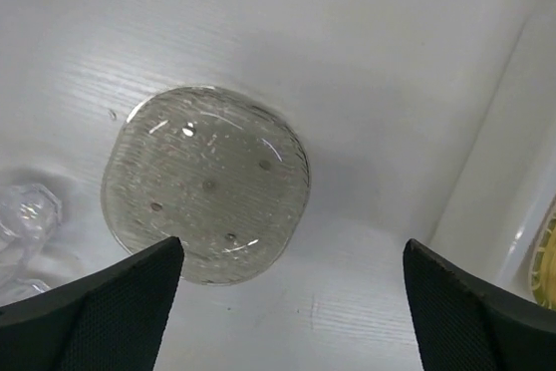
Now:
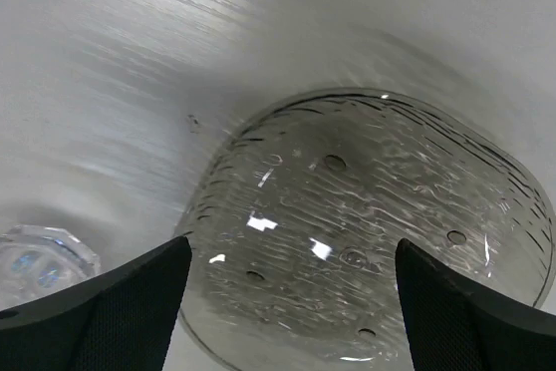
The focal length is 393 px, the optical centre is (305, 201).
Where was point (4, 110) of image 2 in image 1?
[10, 117]
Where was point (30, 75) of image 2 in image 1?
[24, 98]
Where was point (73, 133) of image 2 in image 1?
[45, 126]
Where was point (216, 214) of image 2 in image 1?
[126, 165]
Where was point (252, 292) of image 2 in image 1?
[155, 217]
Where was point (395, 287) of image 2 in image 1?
[241, 204]
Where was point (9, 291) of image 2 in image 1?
[7, 229]
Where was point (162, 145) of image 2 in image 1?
[92, 127]
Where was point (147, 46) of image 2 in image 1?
[81, 78]
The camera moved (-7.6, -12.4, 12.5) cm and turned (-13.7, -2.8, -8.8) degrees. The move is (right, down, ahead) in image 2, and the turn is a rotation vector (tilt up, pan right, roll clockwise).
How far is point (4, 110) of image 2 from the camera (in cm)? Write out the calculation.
In image 1: (10, 117)
Lens distortion: small
With the camera's turn undone = (10, 117) rotated by (13.7, 2.8, 8.8) degrees = (36, -31)
Parallax in y = -31 - 110 = -141 px
Pixels from centre = -31 - 201 = -232 px
Depth = (focal length · move down - pixels from centre · move ahead) / parallax = (393 · (-12.4) - (-232) · 12.5) / (-141) = (-4873.2 - (-2900)) / (-141) = -1973.2 / (-141) = 14.0 cm
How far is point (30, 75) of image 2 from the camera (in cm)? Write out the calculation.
In image 1: (24, 98)
Lens distortion: small
With the camera's turn undone = (24, 98) rotated by (13.7, 2.8, 8.8) degrees = (51, -51)
Parallax in y = -51 - 75 = -126 px
Pixels from centre = -51 - 201 = -252 px
Depth = (focal length · move down - pixels from centre · move ahead) / parallax = (393 · (-12.4) - (-252) · 12.5) / (-126) = (-4873.2 - (-3150)) / (-126) = -1723.2 / (-126) = 13.7 cm
